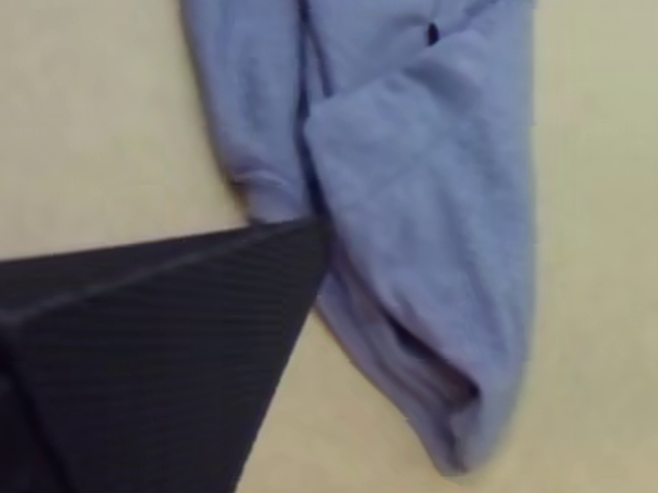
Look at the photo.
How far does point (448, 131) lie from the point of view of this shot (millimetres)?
270
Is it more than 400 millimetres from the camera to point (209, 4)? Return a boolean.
false
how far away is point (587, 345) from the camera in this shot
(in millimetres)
295
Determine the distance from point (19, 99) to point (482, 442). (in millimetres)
234
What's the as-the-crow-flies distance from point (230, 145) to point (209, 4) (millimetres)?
69
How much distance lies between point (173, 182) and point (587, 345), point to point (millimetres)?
207
